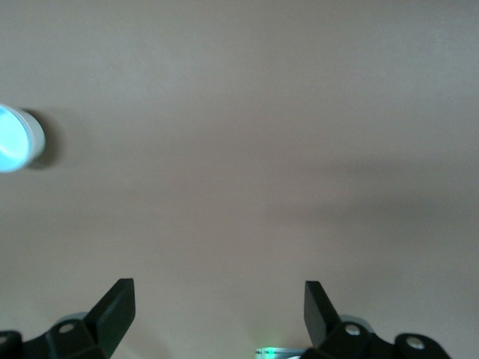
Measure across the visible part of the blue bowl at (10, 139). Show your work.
Real span: about 10.7 cm
Edge pixels: (22, 111), (22, 167)
Apparent span = 167 - 111 = 56 px
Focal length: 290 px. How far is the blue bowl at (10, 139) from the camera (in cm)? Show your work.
Depth = focal length * real span / apparent span = 290 * 10.7 / 56 = 55.4 cm
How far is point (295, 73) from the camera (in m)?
0.517
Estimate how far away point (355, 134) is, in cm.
53.9
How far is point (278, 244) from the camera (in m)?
0.605
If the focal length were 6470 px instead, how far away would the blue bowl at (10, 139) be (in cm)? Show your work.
Depth = focal length * real span / apparent span = 6470 * 10.7 / 56 = 1236.2 cm
